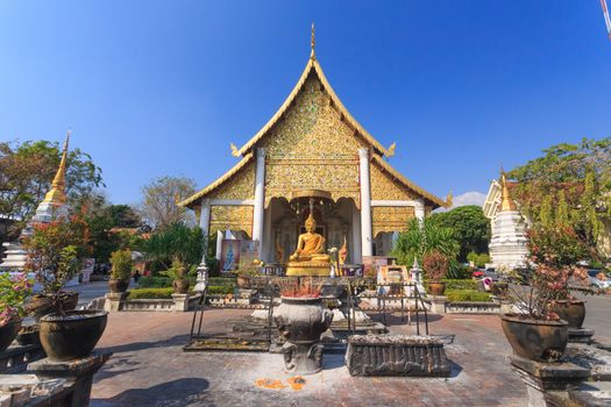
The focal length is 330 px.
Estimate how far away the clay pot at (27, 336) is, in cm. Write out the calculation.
Edge pixels: (15, 339), (39, 339)
Real size: about 32.0 cm
Size in pixels = 39 - 15 = 24 px
Depth = focal length * real size / size in pixels = 330 * 32.0 / 24 = 440.0 cm
